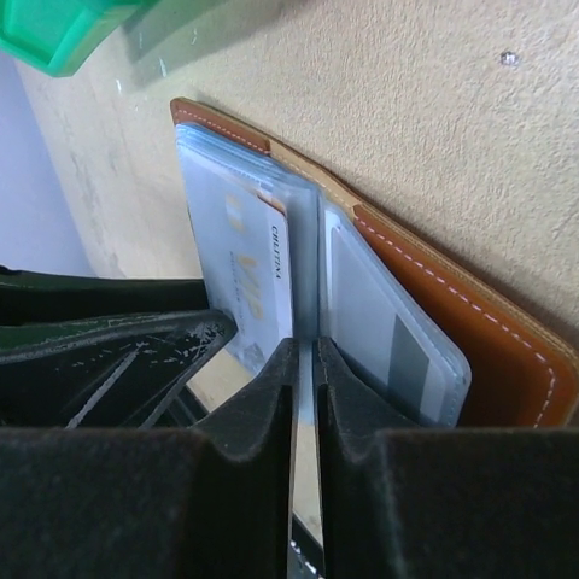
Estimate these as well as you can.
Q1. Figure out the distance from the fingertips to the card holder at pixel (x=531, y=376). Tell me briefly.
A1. The distance separating the card holder at pixel (x=531, y=376) from the fingertips is 7.8 centimeters.

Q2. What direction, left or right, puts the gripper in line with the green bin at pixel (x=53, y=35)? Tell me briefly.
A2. Relative to my fingers, the green bin at pixel (x=53, y=35) is on my left.

